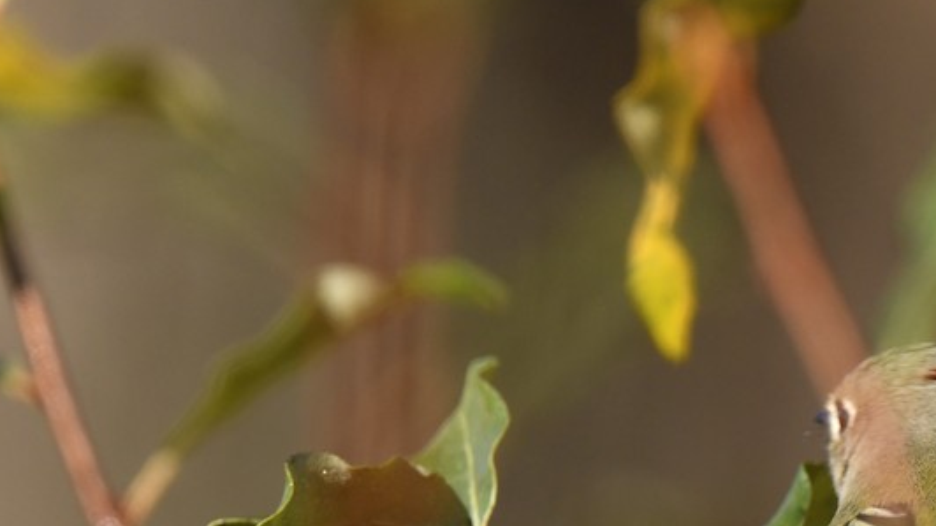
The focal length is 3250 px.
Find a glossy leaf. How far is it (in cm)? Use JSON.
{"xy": [299, 343], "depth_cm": 41.9}
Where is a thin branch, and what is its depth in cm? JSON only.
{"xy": [34, 338], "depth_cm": 41.5}
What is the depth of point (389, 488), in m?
0.32
